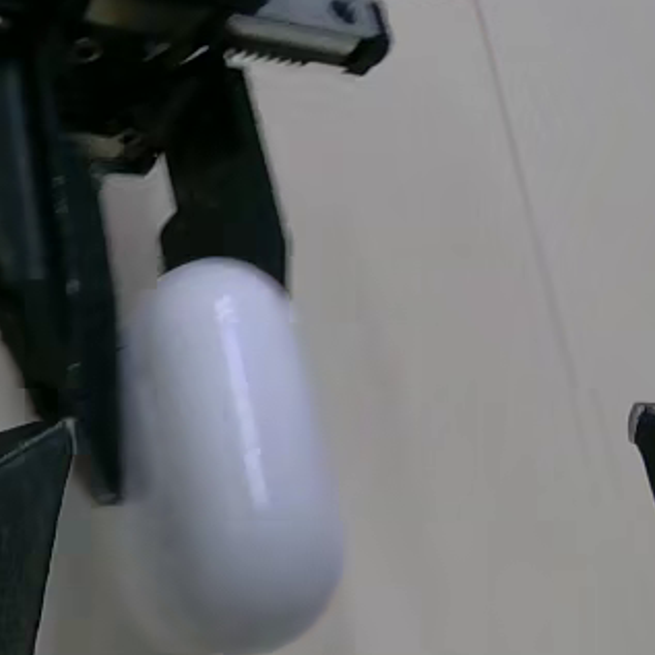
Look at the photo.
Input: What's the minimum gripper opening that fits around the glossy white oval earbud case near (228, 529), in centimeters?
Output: 2.7 centimeters
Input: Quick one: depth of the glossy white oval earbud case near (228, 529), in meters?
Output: 0.099 meters
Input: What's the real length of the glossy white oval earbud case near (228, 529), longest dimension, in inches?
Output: 2.2 inches
